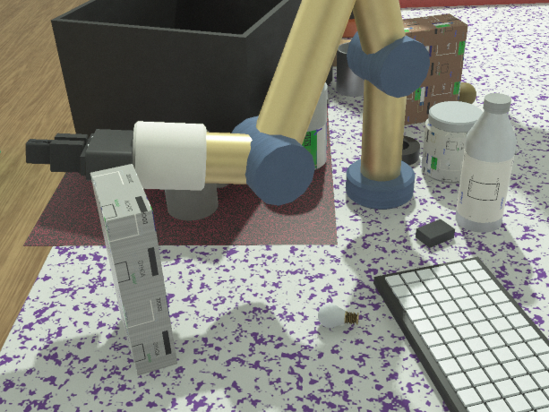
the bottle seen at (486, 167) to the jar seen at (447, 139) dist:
0.121 m
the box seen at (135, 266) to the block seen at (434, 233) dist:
0.397 m
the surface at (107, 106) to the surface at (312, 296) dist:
0.445 m
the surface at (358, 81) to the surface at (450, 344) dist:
0.637 m
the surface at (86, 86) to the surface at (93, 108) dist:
0.036 m
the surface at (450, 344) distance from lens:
0.666 m
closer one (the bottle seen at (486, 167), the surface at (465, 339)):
the surface at (465, 339)
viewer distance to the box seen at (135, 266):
0.596 m
